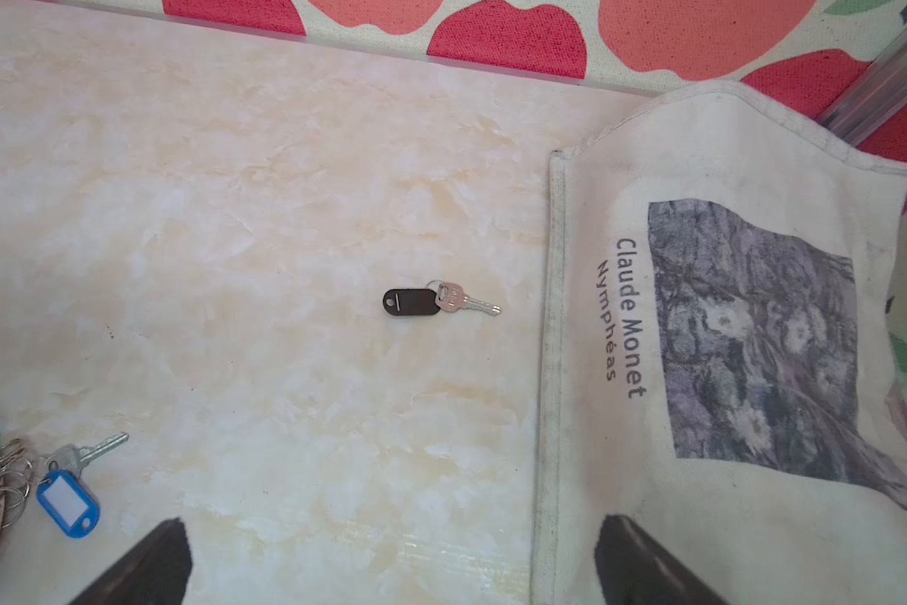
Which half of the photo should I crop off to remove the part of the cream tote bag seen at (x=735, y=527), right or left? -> right
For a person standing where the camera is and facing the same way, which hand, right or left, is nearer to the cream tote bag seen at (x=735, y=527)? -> right
